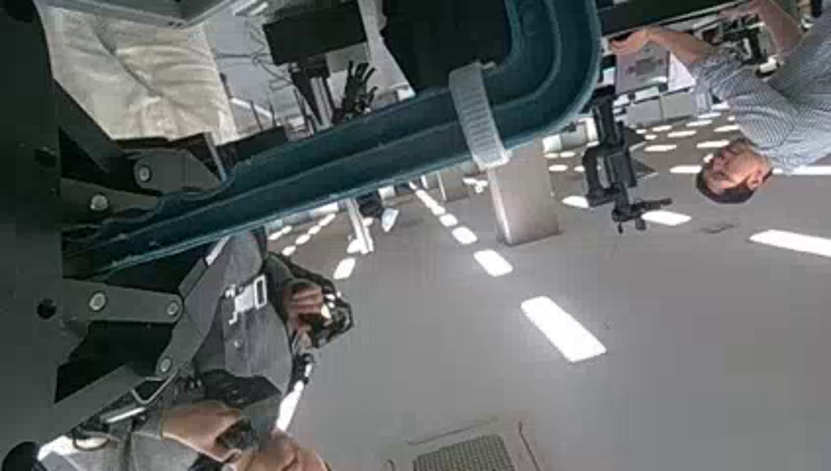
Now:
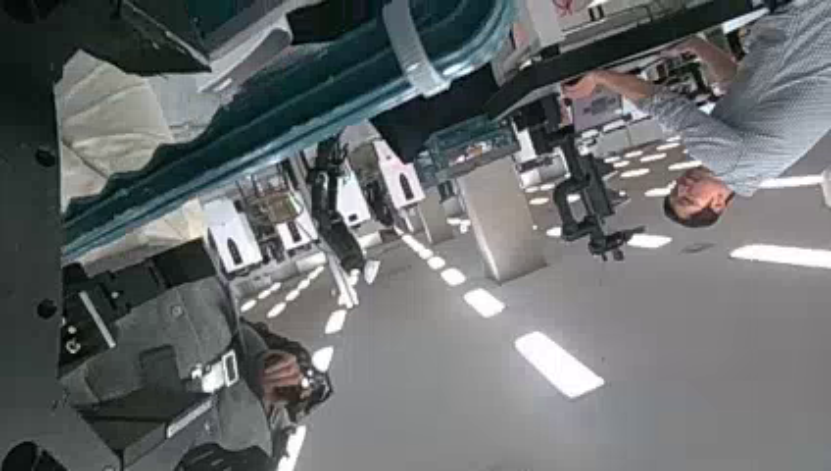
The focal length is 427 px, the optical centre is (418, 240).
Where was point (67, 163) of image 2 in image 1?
[109, 69]
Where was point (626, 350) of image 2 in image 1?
[631, 321]
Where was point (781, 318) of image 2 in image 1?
[793, 306]
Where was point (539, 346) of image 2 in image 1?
[545, 310]
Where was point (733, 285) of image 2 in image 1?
[749, 269]
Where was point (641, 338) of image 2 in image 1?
[648, 312]
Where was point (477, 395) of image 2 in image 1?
[479, 350]
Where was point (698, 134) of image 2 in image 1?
[751, 103]
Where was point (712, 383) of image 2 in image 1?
[714, 361]
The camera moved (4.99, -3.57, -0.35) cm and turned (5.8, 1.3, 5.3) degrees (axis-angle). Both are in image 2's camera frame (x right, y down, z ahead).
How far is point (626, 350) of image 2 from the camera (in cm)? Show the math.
Match in image 1: (631, 321)
Lens distortion: small
Corrected for the turn = (631, 321) rotated by (-5.8, -1.3, -5.3) degrees = (632, 346)
Shift in x = 632 − 626 = 6 px, too small to triangulate
Estimated depth ≈ 321.8 cm
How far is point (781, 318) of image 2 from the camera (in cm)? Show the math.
Match in image 1: (793, 306)
Lens distortion: small
Corrected for the turn = (793, 306) rotated by (-5.8, -1.3, -5.3) degrees = (789, 315)
Shift in x = 789 − 781 = 8 px, too small to triangulate
Estimated depth ≈ 287.8 cm
